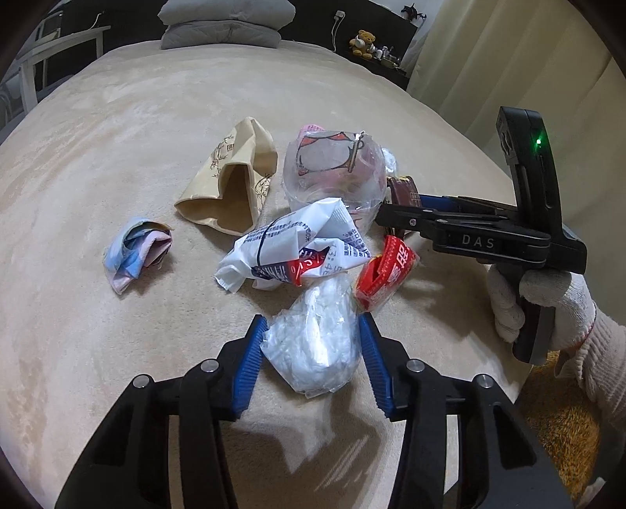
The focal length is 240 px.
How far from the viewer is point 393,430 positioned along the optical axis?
11.9cm

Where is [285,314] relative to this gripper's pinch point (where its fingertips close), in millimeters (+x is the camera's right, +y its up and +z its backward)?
(-14, 9, 18)

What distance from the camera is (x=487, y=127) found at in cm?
105.2

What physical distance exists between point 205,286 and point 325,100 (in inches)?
16.16

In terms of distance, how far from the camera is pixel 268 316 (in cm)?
13.8

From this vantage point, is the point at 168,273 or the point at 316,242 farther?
the point at 168,273

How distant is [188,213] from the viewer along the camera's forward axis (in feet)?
0.508

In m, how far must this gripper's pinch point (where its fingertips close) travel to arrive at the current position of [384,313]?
0.057

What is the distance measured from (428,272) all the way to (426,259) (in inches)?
0.59

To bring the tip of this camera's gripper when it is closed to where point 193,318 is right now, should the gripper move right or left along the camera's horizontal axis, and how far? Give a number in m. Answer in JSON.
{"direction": "left", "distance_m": 0.068}

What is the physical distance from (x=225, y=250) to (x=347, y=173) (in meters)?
0.093

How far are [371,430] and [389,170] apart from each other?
8.11 inches

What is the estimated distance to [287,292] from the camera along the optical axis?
0.498ft

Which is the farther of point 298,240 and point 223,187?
point 223,187

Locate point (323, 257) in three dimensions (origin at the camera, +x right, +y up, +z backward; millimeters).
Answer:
(4, 2, -107)

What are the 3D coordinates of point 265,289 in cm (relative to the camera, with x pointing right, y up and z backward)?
(-3.0, -1.7, -14.5)

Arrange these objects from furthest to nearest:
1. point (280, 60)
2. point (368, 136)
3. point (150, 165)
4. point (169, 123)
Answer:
point (280, 60) > point (169, 123) > point (150, 165) > point (368, 136)

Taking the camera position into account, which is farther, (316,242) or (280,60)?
(280,60)

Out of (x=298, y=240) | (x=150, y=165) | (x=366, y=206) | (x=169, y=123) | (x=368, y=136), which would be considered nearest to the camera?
(x=298, y=240)

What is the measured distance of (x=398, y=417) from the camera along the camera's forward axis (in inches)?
2.47

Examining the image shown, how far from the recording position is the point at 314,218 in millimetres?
106

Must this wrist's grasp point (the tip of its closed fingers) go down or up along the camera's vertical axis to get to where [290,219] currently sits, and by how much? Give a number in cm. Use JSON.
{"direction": "up", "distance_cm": 5.4}

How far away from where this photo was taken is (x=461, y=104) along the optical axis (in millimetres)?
1206

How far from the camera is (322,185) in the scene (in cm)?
12.9

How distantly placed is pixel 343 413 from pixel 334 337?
55 mm

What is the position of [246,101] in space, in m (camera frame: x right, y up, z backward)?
(-0.100, 0.234, -0.289)

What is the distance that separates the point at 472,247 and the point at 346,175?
86 millimetres
